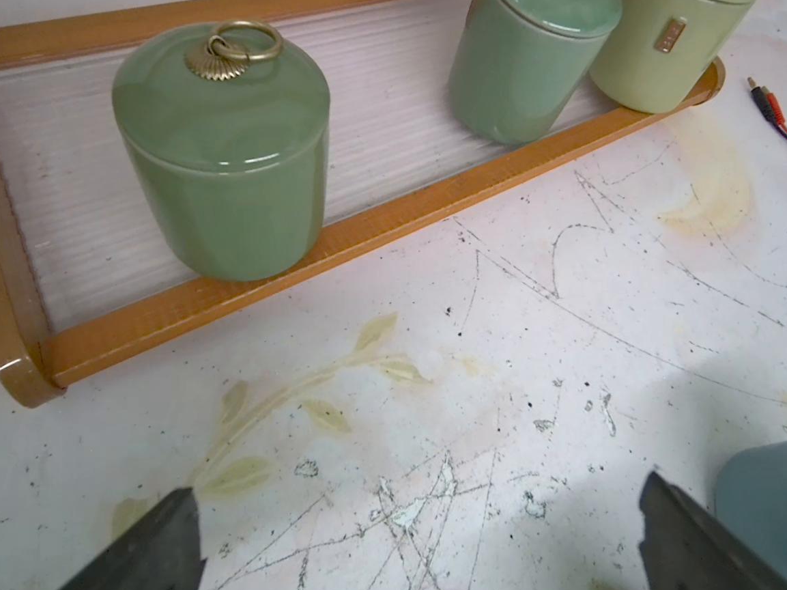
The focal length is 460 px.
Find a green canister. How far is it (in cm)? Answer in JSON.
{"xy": [545, 7], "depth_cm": 23.3}
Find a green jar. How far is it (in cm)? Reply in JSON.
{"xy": [217, 96], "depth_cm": 15.6}
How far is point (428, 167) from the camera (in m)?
0.30
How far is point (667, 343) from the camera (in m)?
0.29
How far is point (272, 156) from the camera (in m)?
0.16
